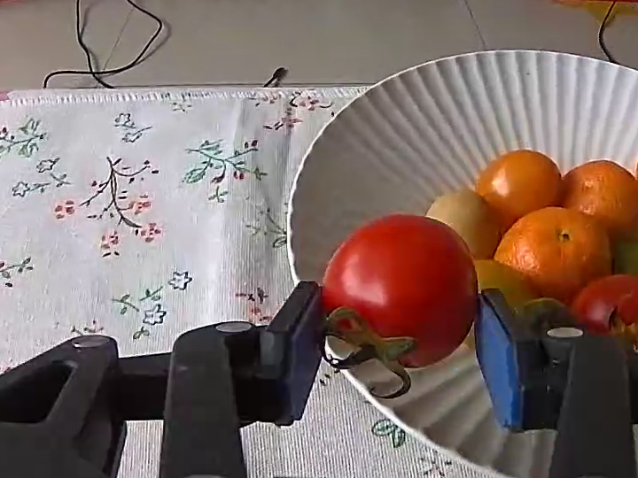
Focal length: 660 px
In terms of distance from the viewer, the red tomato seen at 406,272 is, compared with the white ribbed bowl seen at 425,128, closer.
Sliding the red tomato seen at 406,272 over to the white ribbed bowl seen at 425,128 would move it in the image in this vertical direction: up.
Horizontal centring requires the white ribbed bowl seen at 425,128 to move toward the left.
